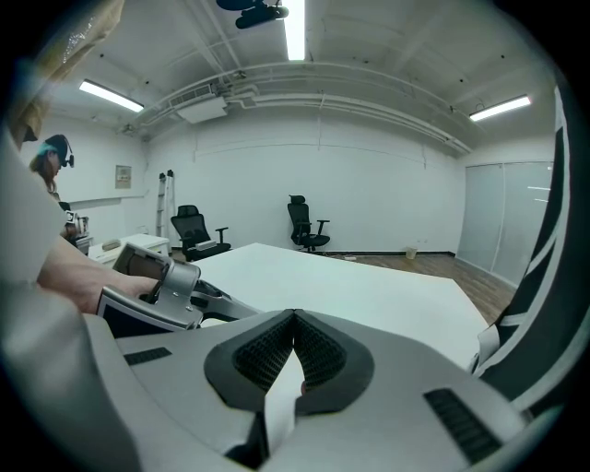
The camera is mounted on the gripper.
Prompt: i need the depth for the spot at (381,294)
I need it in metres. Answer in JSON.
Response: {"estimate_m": 0.339}

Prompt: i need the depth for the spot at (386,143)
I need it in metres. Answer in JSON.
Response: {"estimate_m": 2.122}

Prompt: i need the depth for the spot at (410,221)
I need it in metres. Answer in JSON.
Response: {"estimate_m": 2.431}

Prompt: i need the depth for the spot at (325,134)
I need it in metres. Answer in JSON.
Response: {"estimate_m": 2.155}

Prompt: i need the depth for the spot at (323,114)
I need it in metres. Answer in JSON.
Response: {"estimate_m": 2.065}

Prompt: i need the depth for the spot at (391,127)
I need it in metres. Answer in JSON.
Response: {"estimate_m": 2.037}

